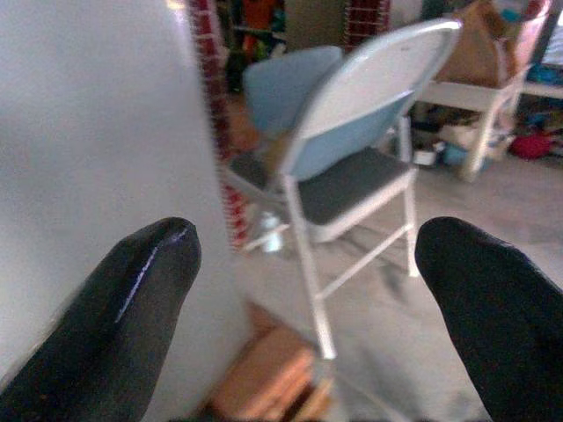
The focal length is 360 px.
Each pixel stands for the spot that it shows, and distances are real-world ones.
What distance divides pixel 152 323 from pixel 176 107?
1.252 feet

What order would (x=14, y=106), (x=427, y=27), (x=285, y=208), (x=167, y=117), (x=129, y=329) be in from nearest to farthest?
1. (x=129, y=329)
2. (x=14, y=106)
3. (x=167, y=117)
4. (x=427, y=27)
5. (x=285, y=208)

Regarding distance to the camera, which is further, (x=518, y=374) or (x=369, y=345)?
(x=369, y=345)

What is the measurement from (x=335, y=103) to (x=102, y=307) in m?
0.584

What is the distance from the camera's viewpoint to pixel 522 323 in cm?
6.3

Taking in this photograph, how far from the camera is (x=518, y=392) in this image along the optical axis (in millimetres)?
65

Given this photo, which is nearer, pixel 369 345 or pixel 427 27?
pixel 427 27

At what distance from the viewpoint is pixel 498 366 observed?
0.230 feet

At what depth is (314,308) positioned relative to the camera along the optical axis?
83.2 cm

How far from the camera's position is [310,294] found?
2.691ft

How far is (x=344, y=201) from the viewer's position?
0.805 meters

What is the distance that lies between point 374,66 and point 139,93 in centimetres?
38.9

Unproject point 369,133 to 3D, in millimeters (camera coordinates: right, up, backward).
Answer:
(212, 193, -894)

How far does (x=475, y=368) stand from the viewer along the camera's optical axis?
0.078m

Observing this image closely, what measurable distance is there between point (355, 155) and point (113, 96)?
2.300 ft

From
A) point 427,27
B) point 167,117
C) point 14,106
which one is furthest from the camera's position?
point 427,27

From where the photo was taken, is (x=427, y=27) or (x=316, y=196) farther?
(x=316, y=196)

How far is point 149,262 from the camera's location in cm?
7.2

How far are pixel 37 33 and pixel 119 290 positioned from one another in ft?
1.010

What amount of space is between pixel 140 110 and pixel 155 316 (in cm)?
34.8

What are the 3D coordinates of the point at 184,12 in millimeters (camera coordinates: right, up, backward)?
(-109, 216, -389)

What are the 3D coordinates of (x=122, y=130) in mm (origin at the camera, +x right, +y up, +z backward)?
(-164, 81, -364)

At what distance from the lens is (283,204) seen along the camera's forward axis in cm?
76.5
